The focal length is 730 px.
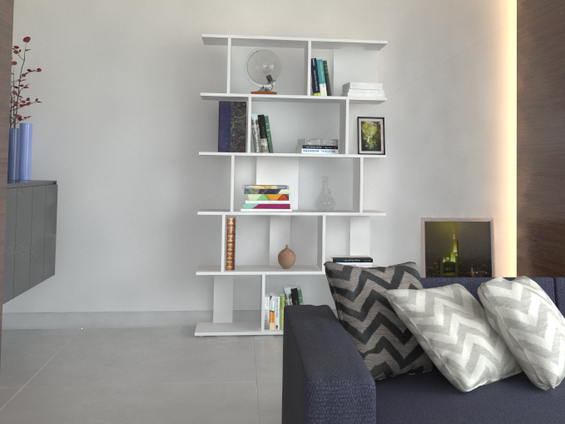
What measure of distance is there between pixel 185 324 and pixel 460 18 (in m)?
2.71

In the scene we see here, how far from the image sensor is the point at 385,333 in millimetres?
2481

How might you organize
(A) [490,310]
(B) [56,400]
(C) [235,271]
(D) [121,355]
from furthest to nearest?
(C) [235,271], (D) [121,355], (B) [56,400], (A) [490,310]

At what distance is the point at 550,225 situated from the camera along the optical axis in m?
4.26

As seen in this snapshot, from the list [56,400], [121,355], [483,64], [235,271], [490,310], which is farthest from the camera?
[483,64]

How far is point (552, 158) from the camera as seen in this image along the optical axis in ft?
13.8

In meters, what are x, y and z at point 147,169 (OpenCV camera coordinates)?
(-0.86, -0.28, 4.76)

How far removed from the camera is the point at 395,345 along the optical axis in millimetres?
2490

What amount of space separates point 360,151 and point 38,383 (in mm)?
2331

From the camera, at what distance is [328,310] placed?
270 centimetres

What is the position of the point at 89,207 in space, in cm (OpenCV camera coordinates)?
(-121, -3, 476)

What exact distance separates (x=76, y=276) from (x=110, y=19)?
5.37 ft

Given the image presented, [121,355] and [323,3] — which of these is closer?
[121,355]

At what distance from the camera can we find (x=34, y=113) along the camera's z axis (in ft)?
15.4

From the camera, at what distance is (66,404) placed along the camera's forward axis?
3.31 meters

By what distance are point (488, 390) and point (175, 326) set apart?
282cm

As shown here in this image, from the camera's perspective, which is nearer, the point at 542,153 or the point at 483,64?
the point at 542,153

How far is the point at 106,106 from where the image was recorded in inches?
186

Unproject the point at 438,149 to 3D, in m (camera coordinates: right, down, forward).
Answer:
(1.05, -0.42, 4.86)

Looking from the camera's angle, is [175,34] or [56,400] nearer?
[56,400]

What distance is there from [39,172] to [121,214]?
1.87 ft

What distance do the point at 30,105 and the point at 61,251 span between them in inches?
36.7

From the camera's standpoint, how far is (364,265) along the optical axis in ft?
15.1
